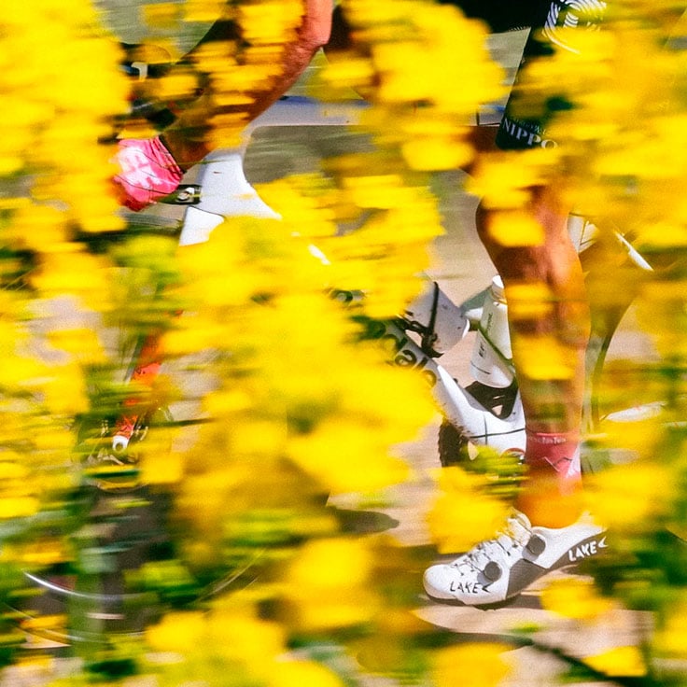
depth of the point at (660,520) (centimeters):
158.2
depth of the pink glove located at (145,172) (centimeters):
217.1
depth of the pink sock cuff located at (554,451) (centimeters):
174.2
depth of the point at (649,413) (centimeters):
164.0
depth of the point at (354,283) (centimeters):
165.7
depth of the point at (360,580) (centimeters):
156.7
